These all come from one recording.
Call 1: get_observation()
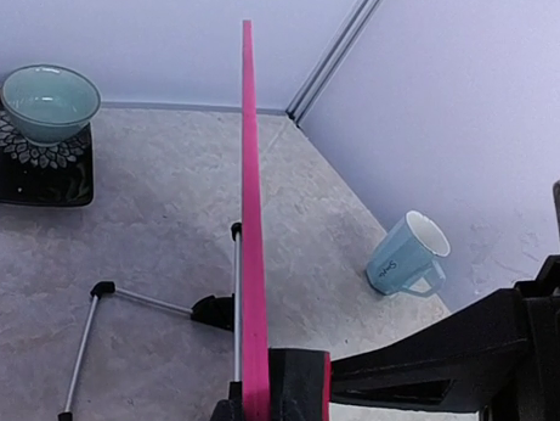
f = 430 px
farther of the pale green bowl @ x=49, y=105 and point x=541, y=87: point x=541, y=87
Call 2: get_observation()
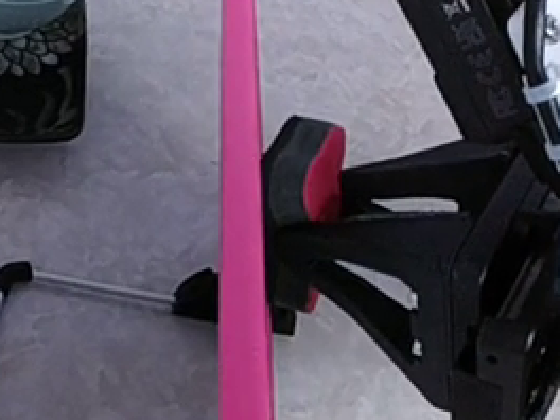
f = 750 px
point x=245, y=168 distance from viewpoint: 12 cm
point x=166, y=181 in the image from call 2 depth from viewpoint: 48 cm
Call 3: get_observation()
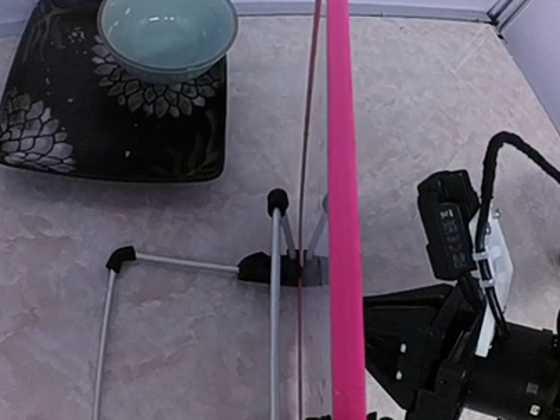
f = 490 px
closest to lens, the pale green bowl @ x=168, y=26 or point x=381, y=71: the pale green bowl @ x=168, y=26
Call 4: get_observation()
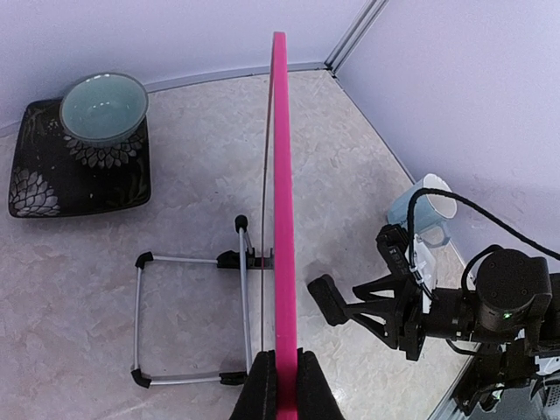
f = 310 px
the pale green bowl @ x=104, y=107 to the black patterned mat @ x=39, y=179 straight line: 13 cm
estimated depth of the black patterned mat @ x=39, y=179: 32 cm
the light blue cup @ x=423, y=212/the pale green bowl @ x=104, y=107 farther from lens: the light blue cup
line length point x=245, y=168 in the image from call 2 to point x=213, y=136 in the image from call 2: 41 cm
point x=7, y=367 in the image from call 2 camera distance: 35 cm
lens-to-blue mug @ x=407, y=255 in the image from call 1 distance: 56 cm
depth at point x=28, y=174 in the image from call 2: 43 cm
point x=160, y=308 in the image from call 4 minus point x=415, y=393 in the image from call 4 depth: -7 cm
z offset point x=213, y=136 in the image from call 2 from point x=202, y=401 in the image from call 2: 13 cm
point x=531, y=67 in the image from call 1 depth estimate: 60 cm
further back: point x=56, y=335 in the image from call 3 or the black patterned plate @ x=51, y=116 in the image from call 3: the black patterned plate @ x=51, y=116 in the image from call 3
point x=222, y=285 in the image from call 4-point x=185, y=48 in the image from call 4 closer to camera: point x=222, y=285 in the image from call 4
